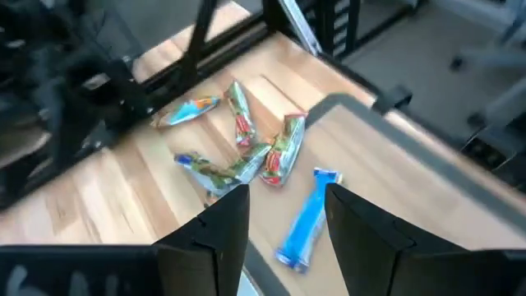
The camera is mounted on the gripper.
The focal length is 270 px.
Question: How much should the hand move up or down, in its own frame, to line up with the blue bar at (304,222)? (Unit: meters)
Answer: You'd move 0.145 meters down.

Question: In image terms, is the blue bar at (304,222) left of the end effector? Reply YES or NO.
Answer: NO

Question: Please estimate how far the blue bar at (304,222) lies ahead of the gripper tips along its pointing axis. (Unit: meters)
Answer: I'd say 0.190 meters.

